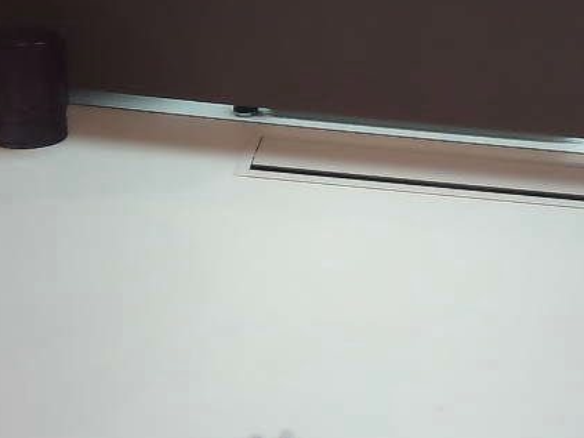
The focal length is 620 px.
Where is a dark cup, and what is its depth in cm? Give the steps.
Location: (20, 62)
Edge pixels: (17, 30), (22, 149)
Apparent size = √((22 − 17)² + (149 − 30)²) = 119 px
Actual size ≈ 11.0 cm
Distance from the camera = focal length × actual size ÷ apparent size = 620 × 11.0 ÷ 119 = 57.3 cm
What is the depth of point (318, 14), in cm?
65.3
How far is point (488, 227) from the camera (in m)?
0.544
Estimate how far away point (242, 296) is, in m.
0.420
